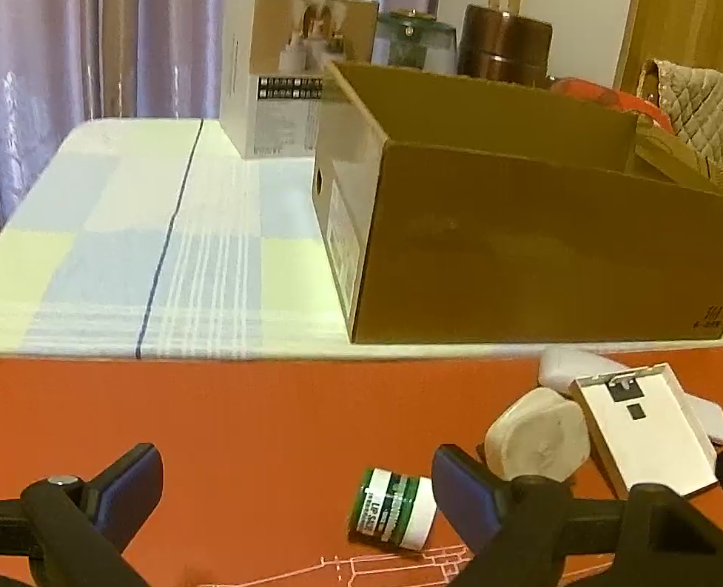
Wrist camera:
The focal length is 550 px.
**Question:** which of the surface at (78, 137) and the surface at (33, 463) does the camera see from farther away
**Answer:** The surface at (78, 137)

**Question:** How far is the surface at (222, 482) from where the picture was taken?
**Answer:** ~23.6 cm

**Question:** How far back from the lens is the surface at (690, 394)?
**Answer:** ~34.3 cm

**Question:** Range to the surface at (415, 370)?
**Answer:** ~32.3 cm

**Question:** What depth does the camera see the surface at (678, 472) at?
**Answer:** ~26.9 cm

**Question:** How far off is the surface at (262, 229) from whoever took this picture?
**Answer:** ~43.7 cm

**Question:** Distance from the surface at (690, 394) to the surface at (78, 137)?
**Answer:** ~65.3 cm

